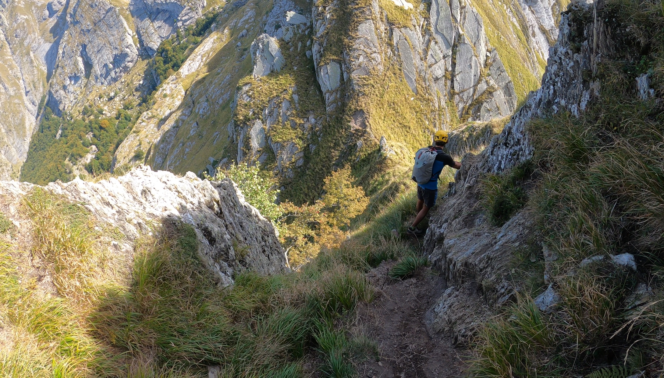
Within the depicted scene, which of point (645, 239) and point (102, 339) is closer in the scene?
point (645, 239)

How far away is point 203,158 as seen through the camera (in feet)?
252

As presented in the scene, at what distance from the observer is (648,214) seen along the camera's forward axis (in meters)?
3.19

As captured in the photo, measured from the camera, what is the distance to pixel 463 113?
56906 mm

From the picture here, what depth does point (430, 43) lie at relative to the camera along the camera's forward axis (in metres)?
56.0

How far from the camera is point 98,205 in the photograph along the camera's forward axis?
222 inches

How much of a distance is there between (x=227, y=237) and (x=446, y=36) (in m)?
60.3

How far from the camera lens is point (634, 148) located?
3686mm

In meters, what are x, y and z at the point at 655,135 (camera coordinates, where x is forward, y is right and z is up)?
(3.70, 3.75, 0.62)

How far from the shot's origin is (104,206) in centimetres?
577

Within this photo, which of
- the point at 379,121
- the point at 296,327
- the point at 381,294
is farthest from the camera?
the point at 379,121

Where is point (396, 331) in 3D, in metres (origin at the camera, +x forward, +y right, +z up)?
(5.08, 1.03, -2.27)

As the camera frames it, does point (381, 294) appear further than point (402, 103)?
No

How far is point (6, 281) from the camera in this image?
12.6 ft

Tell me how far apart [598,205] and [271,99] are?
60.5 m

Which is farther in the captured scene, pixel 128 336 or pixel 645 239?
pixel 128 336

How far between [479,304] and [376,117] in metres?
48.5

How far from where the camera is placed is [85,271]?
4414 mm

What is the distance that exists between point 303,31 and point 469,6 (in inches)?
1238

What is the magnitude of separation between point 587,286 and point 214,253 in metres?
6.30

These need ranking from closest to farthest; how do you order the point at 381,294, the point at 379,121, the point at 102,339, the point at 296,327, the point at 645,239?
the point at 645,239, the point at 102,339, the point at 296,327, the point at 381,294, the point at 379,121

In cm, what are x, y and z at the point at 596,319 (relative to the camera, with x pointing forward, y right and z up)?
(292, 242, -120)

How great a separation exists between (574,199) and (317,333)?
3.92 m
